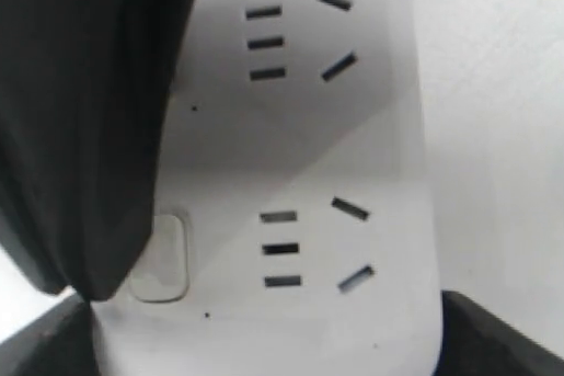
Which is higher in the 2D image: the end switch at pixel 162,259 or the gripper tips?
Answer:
the end switch at pixel 162,259
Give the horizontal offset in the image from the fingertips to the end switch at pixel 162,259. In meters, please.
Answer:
left: 0.020 meters
